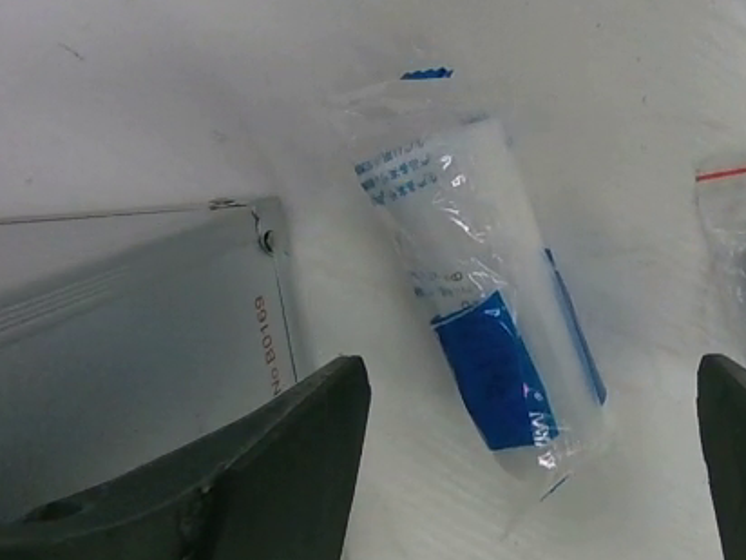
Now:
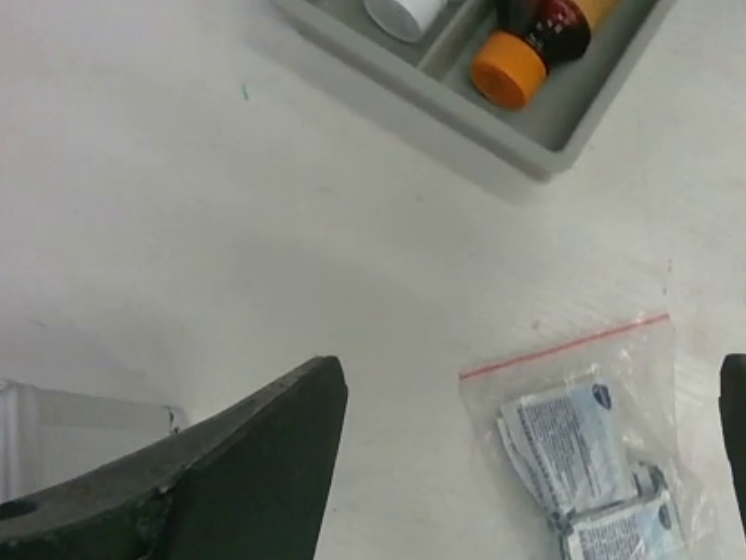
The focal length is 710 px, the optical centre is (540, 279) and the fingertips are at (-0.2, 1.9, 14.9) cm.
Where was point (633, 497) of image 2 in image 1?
out of view
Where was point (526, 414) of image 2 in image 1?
out of view
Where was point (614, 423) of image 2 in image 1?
out of view
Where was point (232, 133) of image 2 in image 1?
out of view
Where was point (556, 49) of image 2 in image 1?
out of view
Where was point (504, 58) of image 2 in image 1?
out of view
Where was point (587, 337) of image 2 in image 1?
out of view
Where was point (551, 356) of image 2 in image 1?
out of view
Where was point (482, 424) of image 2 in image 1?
[726, 261]
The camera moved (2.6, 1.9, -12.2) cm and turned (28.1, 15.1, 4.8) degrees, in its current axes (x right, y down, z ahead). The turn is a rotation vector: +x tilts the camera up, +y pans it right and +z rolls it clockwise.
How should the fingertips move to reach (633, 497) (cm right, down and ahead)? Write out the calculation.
Match in image 1: out of view, so can't triangulate
Depth ≈ 27.0 cm
Right of the camera = (x − centre x) × depth ÷ focal length = (633 − 540) × 27.0 ÷ 710 = 3.5 cm
Down from the camera = (y − centre y) × depth ÷ focal length = (497 − 279) × 27.0 ÷ 710 = 8.3 cm
Offset = (right, down, depth) − fingertips = (3.5, 8.3, 27.0) − (-0.2, 1.9, 14.9) = (3.7, 6.4, 12.1) cm
Between the fingers? no
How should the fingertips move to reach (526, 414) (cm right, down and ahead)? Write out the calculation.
Match in image 1: out of view, so can't triangulate
Depth ≈ 28.1 cm
Right of the camera = (x − centre x) × depth ÷ focal length = (526 − 540) × 28.1 ÷ 710 = -0.6 cm
Down from the camera = (y − centre y) × depth ÷ focal length = (414 − 279) × 28.1 ÷ 710 = 5.3 cm
Offset = (right, down, depth) − fingertips = (-0.6, 5.3, 28.1) − (-0.2, 1.9, 14.9) = (-0.4, 3.4, 13.2) cm
Between the fingers? no
